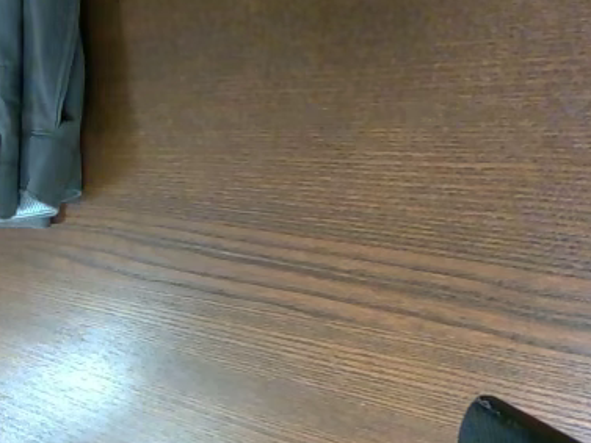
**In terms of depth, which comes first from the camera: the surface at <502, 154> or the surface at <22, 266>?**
The surface at <502, 154> is nearer.

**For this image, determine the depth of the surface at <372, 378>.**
The camera is 23.8 cm from the surface at <372, 378>.

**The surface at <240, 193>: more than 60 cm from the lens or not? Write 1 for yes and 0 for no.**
0

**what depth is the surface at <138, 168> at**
I'd say 28.5 cm.

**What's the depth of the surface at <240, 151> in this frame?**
Depth: 25.8 cm.

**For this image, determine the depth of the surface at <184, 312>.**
The depth is 27.8 cm.

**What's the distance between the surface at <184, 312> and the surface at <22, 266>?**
14.0 cm or so.

